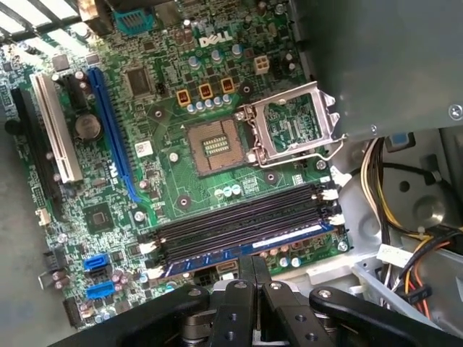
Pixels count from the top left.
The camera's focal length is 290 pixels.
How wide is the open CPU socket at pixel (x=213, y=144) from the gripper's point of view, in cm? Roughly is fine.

4 centimetres

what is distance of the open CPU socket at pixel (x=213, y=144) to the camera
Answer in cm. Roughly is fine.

24 centimetres

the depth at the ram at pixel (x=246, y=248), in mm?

220 millimetres

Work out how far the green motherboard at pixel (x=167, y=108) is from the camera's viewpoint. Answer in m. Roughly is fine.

0.23 metres

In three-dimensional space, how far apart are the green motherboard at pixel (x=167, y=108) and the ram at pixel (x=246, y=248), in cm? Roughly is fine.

13 centimetres

